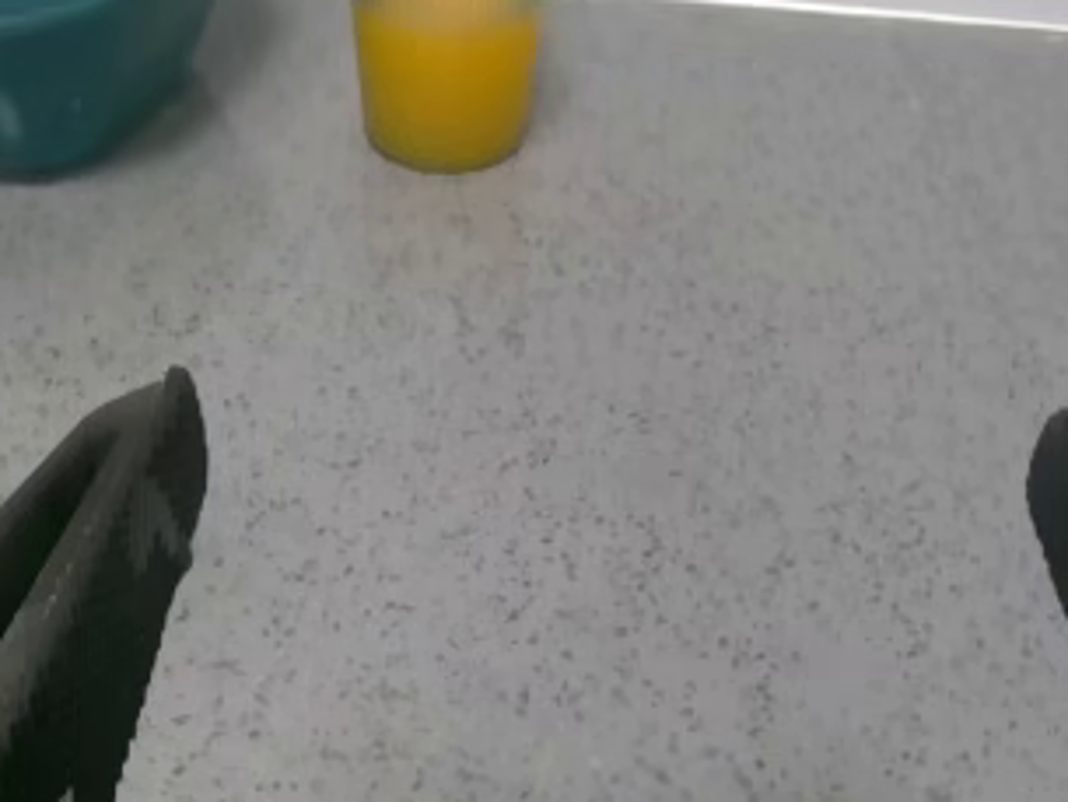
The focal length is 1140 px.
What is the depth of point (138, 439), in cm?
10.7
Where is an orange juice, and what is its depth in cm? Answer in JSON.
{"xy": [446, 12], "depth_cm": 43.4}
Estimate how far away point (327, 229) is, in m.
0.456
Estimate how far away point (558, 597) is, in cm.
33.1
